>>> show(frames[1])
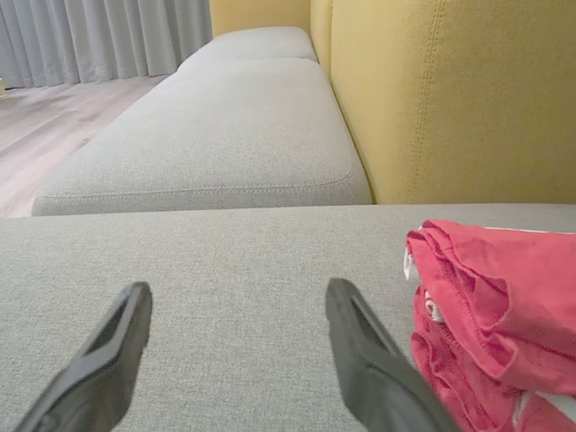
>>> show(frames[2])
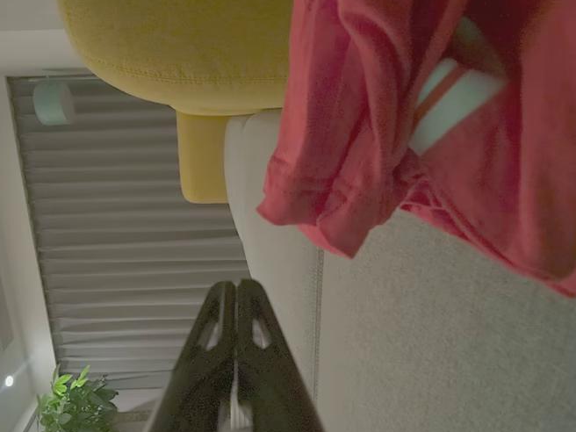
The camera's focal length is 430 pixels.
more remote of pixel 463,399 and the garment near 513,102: pixel 463,399
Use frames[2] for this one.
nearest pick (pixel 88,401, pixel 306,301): pixel 306,301
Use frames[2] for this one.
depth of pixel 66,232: 376 cm
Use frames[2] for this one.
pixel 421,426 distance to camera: 23 cm
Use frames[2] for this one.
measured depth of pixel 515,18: 13 cm
